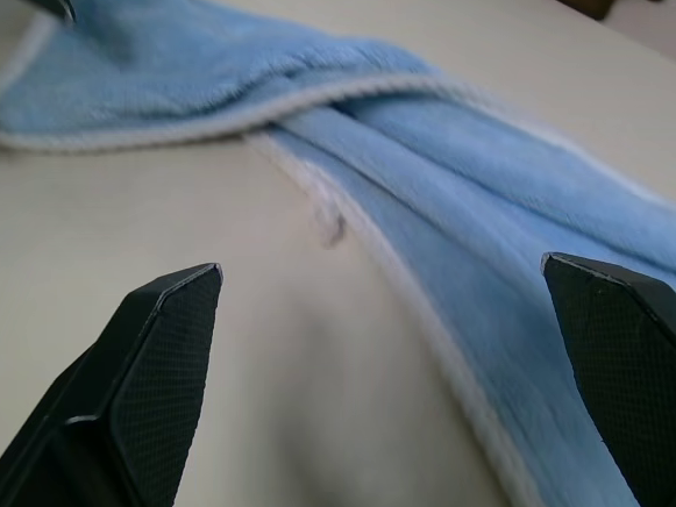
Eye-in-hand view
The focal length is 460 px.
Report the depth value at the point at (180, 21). 25.6 centimetres
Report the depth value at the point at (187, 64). 22.4 centimetres
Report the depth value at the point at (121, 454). 5.9 centimetres
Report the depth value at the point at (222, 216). 18.2 centimetres
